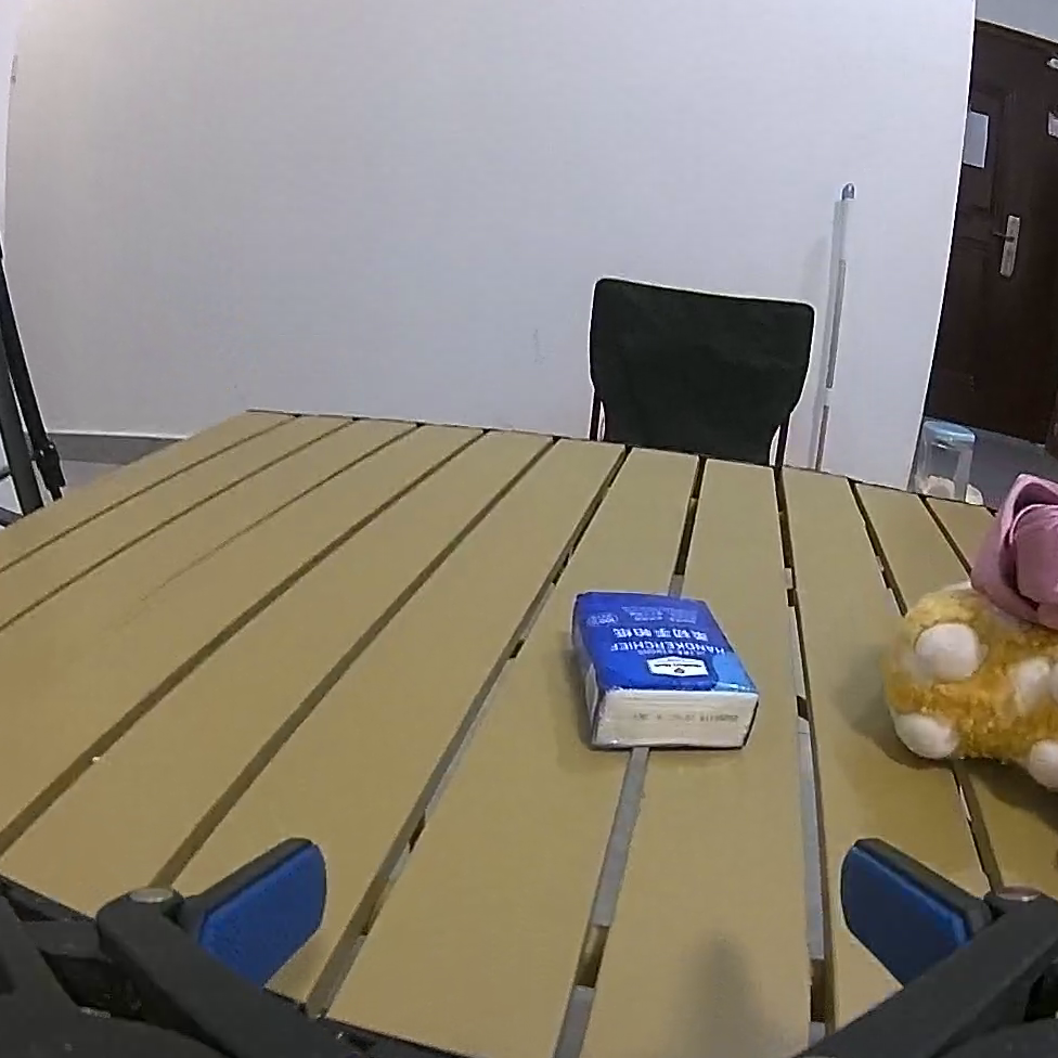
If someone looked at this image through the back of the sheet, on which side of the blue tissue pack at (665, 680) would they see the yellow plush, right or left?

Left

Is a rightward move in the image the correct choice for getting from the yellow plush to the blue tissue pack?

No

